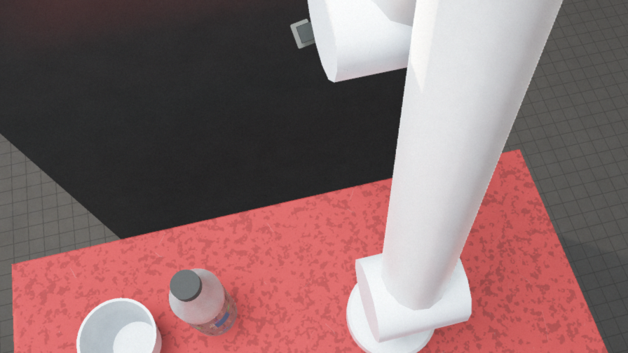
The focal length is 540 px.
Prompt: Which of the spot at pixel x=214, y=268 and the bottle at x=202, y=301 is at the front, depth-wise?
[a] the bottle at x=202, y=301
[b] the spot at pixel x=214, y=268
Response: [a]

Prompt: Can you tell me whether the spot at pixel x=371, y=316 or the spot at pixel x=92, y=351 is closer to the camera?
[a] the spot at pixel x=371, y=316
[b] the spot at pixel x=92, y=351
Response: [a]

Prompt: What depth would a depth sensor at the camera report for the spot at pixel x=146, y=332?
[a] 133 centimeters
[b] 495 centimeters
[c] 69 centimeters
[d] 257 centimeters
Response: [c]

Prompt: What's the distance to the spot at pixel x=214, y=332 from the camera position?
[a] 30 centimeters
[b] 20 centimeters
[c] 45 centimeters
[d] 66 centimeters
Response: [d]

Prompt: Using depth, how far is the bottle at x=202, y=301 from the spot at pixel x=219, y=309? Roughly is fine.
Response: 4 centimeters

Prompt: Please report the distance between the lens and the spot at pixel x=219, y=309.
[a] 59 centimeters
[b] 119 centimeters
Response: [a]

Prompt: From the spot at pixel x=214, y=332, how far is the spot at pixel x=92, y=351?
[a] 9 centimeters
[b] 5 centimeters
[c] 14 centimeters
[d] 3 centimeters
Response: [c]

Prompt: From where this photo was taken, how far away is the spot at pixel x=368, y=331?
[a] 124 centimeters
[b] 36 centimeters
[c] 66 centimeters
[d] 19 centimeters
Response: [c]

